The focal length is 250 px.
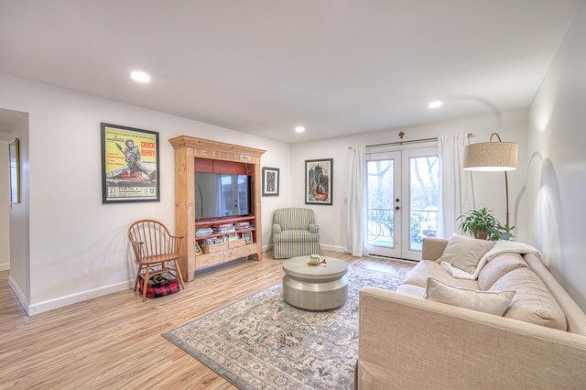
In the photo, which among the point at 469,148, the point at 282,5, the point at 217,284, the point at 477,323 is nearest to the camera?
the point at 477,323

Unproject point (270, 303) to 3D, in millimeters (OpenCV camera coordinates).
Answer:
(-258, 1249, 2875)

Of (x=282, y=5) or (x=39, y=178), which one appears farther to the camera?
(x=39, y=178)

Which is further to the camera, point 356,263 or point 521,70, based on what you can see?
point 356,263

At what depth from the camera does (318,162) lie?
18.5 feet

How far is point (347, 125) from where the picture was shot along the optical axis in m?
4.50

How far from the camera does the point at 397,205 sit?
4.70 m

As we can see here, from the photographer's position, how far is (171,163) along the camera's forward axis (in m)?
3.79

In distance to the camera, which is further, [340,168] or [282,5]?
[340,168]

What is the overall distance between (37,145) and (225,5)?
263 centimetres

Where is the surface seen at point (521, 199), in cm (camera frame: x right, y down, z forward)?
(334, 6, 365)

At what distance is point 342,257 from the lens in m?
4.89

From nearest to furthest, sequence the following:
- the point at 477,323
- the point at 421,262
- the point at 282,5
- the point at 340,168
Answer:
the point at 477,323, the point at 282,5, the point at 421,262, the point at 340,168

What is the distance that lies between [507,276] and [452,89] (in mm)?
2178

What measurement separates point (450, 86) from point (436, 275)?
6.90 feet

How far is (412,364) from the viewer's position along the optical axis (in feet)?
4.12

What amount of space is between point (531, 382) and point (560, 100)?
222cm

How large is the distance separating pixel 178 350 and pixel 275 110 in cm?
304

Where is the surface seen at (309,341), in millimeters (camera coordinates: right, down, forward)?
(138, 1265, 2150)

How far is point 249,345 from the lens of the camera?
2.10 meters

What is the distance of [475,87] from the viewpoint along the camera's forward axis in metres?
2.89

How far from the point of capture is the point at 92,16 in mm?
1688

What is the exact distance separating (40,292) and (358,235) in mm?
4656
